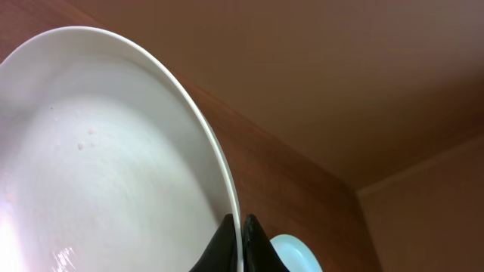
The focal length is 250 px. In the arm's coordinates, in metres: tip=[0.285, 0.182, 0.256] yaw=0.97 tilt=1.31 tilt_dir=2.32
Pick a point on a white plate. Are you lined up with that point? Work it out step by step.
White plate: at (99, 166)
Going straight down, the gripper lands at: (188, 253)
Error right in the image ~ -0.051 m
Error up in the image ~ 0.038 m
Image right, in the arm's axes = (cos(yaw), sin(yaw)) = (cos(0.97), sin(0.97)) = (0.565, 0.825)
Image up, in the arm's axes = (-sin(yaw), cos(yaw)) = (-0.825, 0.565)
Move = error right * image right + error up * image up = -0.051 * (0.565, 0.825) + 0.038 * (-0.825, 0.565) = (-0.060, -0.021) m
Goal = tip + move = (0.285, 0.182) + (-0.060, -0.021) = (0.225, 0.161) m
Distance to move = sqrt((-0.060)**2 + (-0.021)**2) = 0.064 m
Lined up (within 0.02 m)? 0.064 >= 0.02, so no
